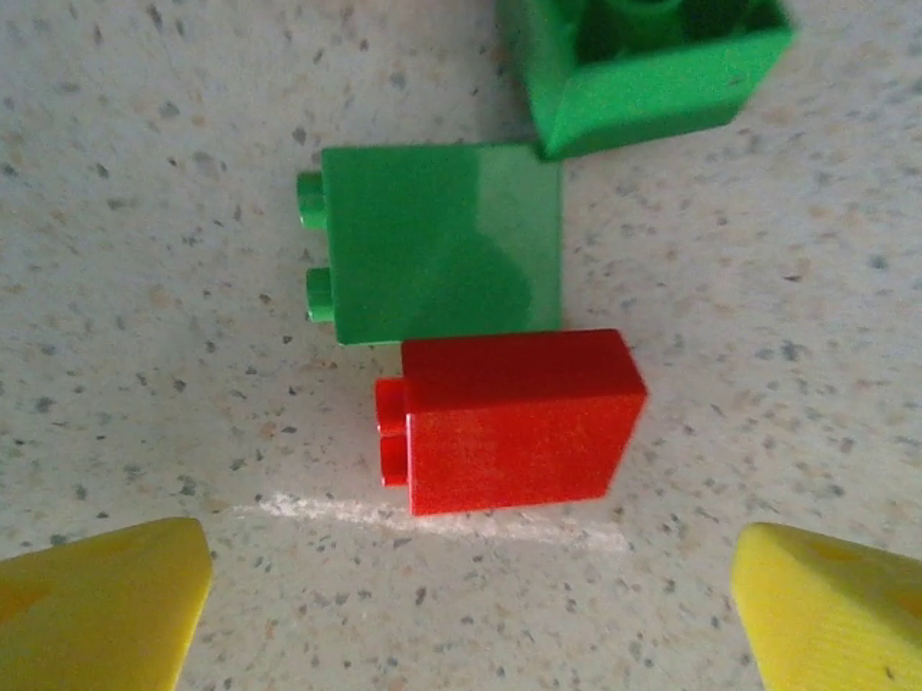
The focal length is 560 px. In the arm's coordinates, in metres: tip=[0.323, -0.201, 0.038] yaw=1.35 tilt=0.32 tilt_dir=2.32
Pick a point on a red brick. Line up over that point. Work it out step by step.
Red brick: pixel (512, 422)
Going straight down, the gripper lands at: (460, 524)
Offset right in the image ≈ 0.006 m
Offset up in the image ≈ 0.023 m
Image right, in the arm's axes = (cos(yaw), sin(yaw)) = (cos(1.35), sin(1.35)) = (0.219, 0.976)
Image up, in the arm's axes = (-sin(yaw), cos(yaw)) = (-0.976, 0.219)
Move = offset right × image right + offset up × image up = 0.006 × (0.219, 0.976) + 0.023 × (-0.976, 0.219) = (-0.021, 0.011) m
New position = tip + move = (0.323, -0.201) + (-0.021, 0.011) = (0.302, -0.190) m
Distance to move = √((-0.021)² + 0.011²) = 0.024 m
Already lined up (within 0.02 m)? 0.024 ≥ 0.02, so no
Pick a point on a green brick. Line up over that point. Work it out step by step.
Green brick: pixel (432, 262)
Going straight down, the gripper lands at: (460, 524)
Offset right in the image ≈ -0.004 m
Offset up in the image ≈ 0.046 m
Image right, in the arm's axes = (cos(yaw), sin(yaw)) = (cos(1.35), sin(1.35)) = (0.219, 0.976)
Image up, in the arm's axes = (-sin(yaw), cos(yaw)) = (-0.976, 0.219)
Move = offset right × image right + offset up × image up = -0.004 × (0.219, 0.976) + 0.046 × (-0.976, 0.219) = (-0.046, 0.006) m
New position = tip + move = (0.323, -0.201) + (-0.046, 0.006) = (0.277, -0.195) m
Distance to move = √((-0.046)² + 0.006²) = 0.046 m
Already lined up (within 0.02 m)? 0.046 ≥ 0.02, so no
